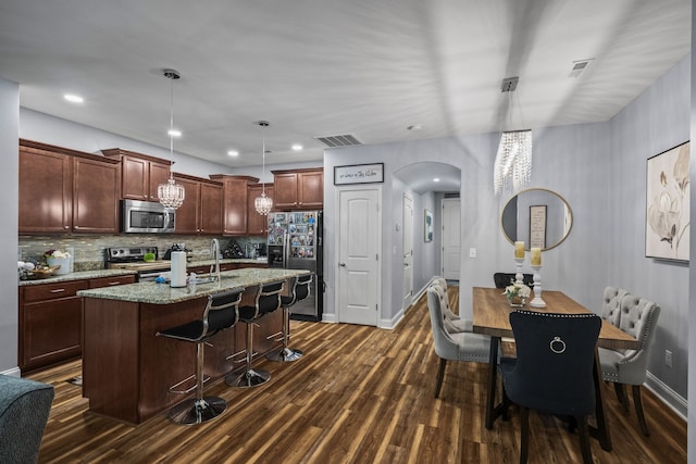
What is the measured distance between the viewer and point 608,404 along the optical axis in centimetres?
276

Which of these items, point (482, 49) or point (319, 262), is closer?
point (482, 49)

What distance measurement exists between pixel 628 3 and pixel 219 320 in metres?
3.31

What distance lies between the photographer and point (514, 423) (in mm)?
2502

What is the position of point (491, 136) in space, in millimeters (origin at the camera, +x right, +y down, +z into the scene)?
(1887, -1263, 4488)

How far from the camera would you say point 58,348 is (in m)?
3.52

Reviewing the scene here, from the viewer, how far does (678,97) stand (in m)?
2.68

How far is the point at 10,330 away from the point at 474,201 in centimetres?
515

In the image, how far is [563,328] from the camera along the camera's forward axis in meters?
1.86

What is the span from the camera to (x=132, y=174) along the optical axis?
4676 millimetres

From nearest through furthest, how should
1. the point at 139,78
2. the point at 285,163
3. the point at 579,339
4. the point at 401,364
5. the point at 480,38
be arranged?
1. the point at 579,339
2. the point at 480,38
3. the point at 139,78
4. the point at 401,364
5. the point at 285,163

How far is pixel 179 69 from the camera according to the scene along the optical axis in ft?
9.19

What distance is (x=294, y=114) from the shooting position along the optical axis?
3877 millimetres

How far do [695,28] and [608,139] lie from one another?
3.47 m

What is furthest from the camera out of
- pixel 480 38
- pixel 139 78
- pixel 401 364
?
pixel 401 364

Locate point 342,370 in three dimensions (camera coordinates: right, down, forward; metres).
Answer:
(-0.06, 1.41, 3.46)

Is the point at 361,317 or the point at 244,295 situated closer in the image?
the point at 244,295

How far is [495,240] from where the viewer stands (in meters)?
4.45

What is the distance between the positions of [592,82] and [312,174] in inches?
150

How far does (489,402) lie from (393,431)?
0.72 m

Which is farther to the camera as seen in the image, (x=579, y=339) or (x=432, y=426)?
(x=432, y=426)

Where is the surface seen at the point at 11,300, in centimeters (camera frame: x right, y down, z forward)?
(-305, 62, 308)

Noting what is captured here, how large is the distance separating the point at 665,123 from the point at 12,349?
6.08 meters
